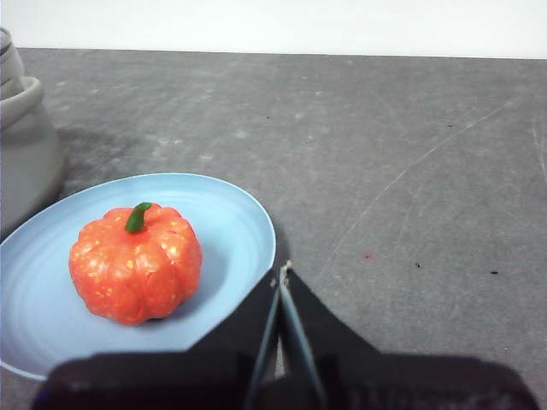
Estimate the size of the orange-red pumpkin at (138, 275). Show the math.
Real span ≈ 7.6 cm
Endpoints: (121, 208), (150, 318)
Apparent span = √((150 - 121)² + (318 - 208)²) = 114 px
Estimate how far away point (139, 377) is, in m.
0.05
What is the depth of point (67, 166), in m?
0.42
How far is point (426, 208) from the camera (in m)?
0.34
